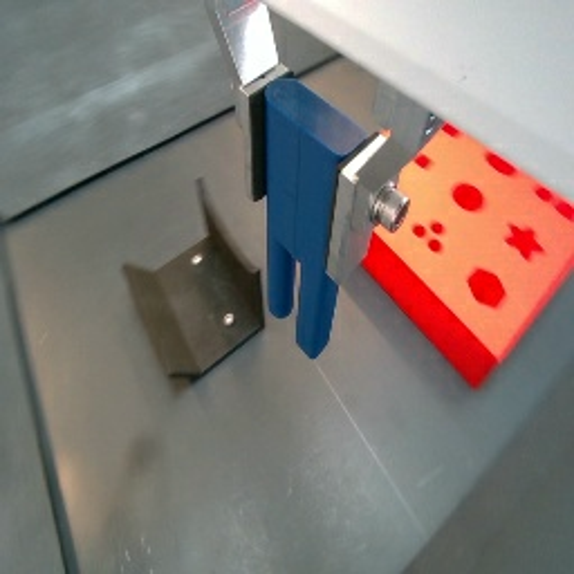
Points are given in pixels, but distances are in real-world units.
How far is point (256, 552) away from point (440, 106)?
0.952 ft

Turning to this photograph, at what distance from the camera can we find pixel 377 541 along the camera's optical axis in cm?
28.8

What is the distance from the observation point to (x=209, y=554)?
0.285 meters

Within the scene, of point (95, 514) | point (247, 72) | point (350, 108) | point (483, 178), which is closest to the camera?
point (247, 72)

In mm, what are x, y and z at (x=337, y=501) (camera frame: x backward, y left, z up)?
(-302, -49, -137)

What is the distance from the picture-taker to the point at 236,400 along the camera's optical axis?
34.5 cm

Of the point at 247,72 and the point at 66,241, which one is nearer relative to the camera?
the point at 247,72

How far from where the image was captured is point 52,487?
1.019 feet

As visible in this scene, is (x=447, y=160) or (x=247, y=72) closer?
(x=247, y=72)

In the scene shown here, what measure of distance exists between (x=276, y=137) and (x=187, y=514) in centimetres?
26.5

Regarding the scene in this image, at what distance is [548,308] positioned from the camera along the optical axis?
1.264 ft

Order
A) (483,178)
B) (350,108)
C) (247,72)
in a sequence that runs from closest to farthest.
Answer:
(247,72), (483,178), (350,108)

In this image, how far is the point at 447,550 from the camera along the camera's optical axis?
10.47 inches

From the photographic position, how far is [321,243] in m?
0.135

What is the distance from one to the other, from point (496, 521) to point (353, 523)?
108 millimetres

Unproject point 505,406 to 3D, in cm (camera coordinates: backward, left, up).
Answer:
(-33.6, -21.8, -8.5)

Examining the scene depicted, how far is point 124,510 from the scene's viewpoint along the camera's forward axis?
0.988 ft

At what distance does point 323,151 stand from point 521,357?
35.0 cm

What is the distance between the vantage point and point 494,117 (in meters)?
0.065

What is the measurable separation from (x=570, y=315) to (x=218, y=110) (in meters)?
0.505

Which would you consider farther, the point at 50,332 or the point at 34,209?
the point at 34,209

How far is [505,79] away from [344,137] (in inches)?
2.21

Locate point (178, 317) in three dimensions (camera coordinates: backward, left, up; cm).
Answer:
(-38.1, 11.1, -2.3)
